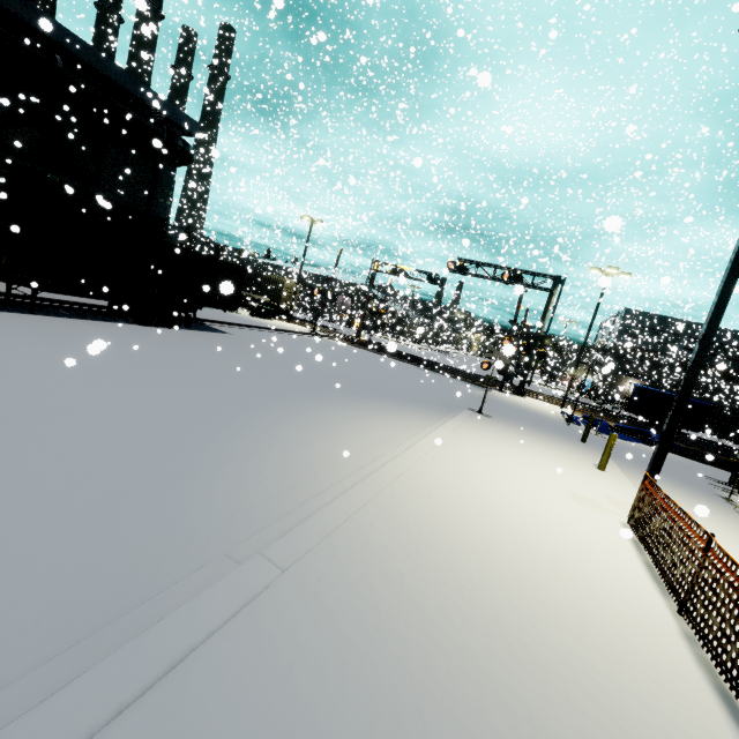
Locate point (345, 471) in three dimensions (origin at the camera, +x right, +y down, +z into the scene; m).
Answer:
(-0.43, 1.87, 6.77)

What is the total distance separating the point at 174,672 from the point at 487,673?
239 cm

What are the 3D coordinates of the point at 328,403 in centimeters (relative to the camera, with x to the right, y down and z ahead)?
(-124, 103, 1122)

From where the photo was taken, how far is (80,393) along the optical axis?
7000mm

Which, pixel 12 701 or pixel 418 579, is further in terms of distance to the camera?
pixel 418 579

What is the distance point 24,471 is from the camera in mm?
4359

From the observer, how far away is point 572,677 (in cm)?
324

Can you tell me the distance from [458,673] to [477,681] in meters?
0.15

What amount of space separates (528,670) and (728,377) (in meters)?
72.5

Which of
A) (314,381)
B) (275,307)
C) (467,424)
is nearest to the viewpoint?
(467,424)

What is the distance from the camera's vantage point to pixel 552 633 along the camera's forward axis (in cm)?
370

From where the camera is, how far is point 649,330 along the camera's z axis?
58.2 m

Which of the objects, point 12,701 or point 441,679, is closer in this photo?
point 12,701

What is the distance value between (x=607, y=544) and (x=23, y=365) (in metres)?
11.6

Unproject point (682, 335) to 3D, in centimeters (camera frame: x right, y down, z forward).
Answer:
(4770, -518, 5622)

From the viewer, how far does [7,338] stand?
898 cm

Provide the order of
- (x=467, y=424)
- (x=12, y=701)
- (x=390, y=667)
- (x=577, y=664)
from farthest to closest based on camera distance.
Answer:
(x=467, y=424) > (x=577, y=664) > (x=390, y=667) > (x=12, y=701)

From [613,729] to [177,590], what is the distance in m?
3.68

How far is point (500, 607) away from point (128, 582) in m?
3.60

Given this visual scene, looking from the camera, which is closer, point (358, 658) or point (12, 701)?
point (12, 701)

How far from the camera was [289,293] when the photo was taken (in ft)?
123

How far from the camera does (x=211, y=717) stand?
2.21 metres

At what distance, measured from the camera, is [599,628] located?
3982 mm
